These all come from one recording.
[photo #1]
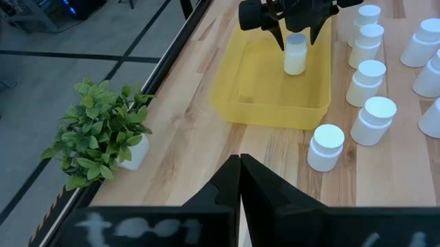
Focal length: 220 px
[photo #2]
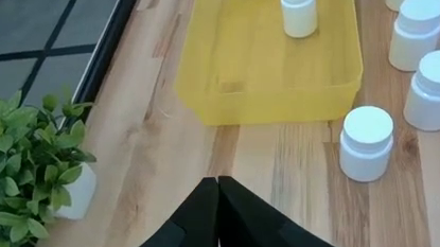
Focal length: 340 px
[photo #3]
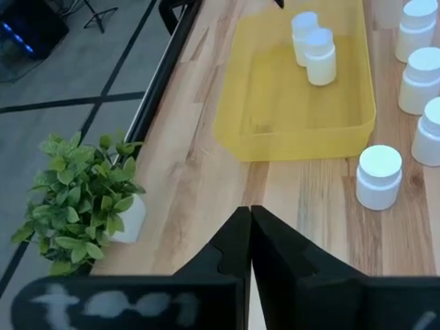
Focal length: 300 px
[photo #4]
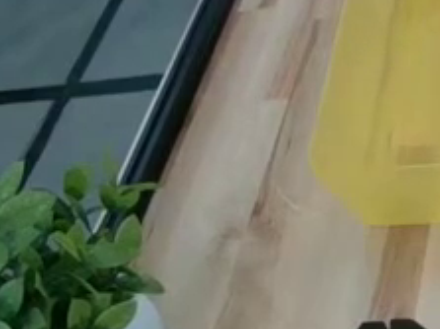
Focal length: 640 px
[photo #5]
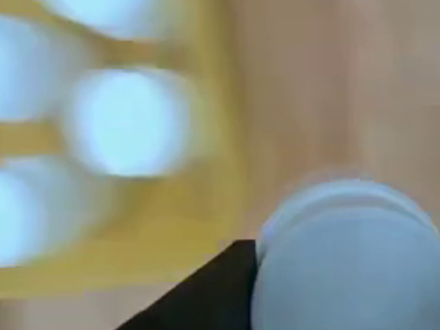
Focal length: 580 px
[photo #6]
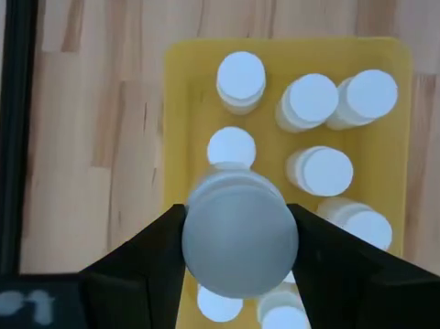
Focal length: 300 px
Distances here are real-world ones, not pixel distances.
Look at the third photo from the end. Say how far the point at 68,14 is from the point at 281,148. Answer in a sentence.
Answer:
From the point at 68,14 to the point at 281,148 it is 218.2 centimetres.
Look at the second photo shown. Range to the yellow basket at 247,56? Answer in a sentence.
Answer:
The distance between the lens and the yellow basket at 247,56 is 45.7 centimetres.
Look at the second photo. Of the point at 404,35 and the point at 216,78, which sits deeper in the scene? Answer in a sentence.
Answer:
Looking at the point at 404,35 and the point at 216,78, the one further back is the point at 216,78.
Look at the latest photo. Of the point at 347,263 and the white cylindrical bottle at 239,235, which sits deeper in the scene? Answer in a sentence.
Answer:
Between the point at 347,263 and the white cylindrical bottle at 239,235, the greater distance from the camera belongs to the white cylindrical bottle at 239,235.
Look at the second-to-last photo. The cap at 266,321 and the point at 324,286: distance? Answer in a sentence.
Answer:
The actual distance between the cap at 266,321 and the point at 324,286 is close to 1.1 centimetres.
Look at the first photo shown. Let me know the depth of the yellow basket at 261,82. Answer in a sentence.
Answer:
Looking through the camera, the yellow basket at 261,82 is about 45.1 centimetres away.
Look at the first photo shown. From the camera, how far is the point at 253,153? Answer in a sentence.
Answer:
Seen from the camera, the point at 253,153 lies at a depth of 36.6 centimetres.
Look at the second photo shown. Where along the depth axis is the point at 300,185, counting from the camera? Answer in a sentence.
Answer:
Along the camera's viewing axis, the point at 300,185 is 34.3 centimetres out.
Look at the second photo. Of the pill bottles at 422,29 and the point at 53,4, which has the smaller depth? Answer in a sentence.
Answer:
In the depth comparison of the pill bottles at 422,29 and the point at 53,4, the closer one is the pill bottles at 422,29.
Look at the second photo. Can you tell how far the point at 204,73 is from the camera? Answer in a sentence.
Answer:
The camera sees the point at 204,73 at a depth of 44.4 centimetres.
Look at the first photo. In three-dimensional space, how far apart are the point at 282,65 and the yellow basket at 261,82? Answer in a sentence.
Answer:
Taking depth into account, the point at 282,65 and the yellow basket at 261,82 are 6.2 centimetres apart.
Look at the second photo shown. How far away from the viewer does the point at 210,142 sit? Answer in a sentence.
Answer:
The camera sees the point at 210,142 at a depth of 39.8 centimetres.
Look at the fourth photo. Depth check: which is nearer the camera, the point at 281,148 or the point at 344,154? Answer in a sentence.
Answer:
Comparing the point at 281,148 and the point at 344,154, the smaller distance from the camera belongs to the point at 344,154.
